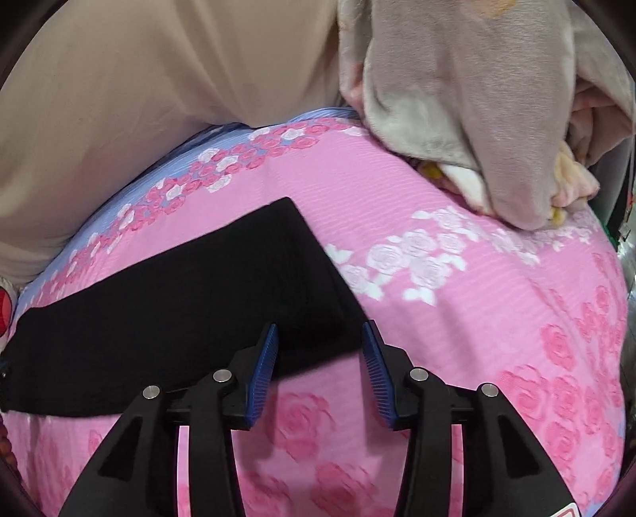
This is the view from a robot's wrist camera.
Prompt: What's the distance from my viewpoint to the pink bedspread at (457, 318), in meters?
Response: 0.123 m

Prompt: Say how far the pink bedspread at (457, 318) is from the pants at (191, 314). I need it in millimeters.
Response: 169 mm

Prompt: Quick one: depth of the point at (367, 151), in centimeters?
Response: 26.8 cm

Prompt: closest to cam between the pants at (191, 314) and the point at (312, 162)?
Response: The pants at (191, 314)

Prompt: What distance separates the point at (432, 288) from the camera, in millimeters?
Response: 140 mm

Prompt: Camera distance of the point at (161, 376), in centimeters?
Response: 12.4 cm

